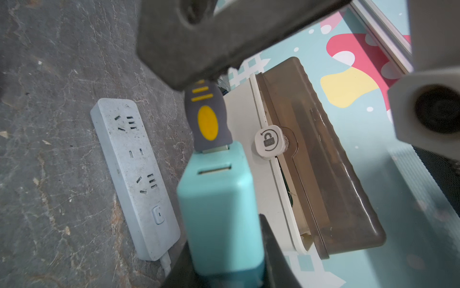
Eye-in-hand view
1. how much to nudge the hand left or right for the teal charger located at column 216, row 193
0.4 centimeters left
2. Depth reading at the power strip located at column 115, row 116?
18.2 centimeters
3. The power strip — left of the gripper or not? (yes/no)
yes
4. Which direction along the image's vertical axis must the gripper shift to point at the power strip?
up
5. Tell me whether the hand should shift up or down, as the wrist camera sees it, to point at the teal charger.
up
